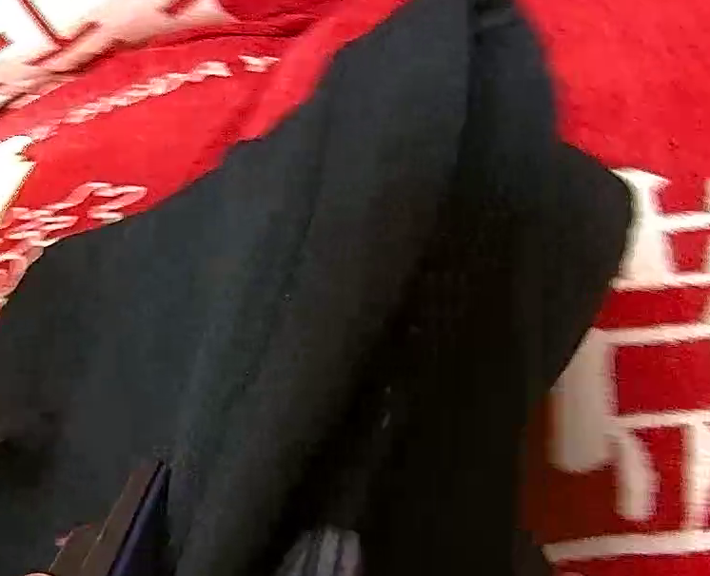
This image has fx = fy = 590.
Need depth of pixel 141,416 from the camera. 177 mm.
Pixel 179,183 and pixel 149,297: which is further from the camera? Pixel 179,183.
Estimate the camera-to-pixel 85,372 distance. 202 mm.
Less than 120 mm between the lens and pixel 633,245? Nope.
